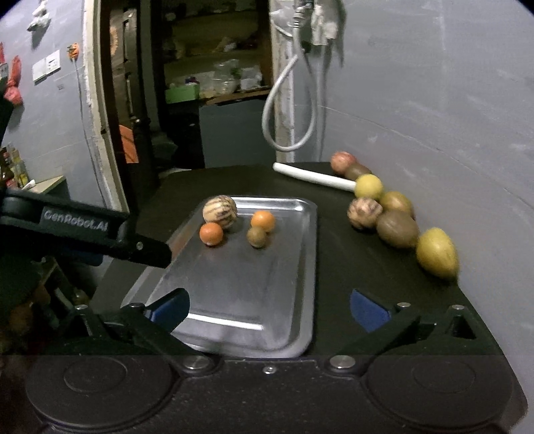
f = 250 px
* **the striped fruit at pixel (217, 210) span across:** 0.051 meters
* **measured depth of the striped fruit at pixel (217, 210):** 0.353 meters
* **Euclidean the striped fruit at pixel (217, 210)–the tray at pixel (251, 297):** 0.144 meters
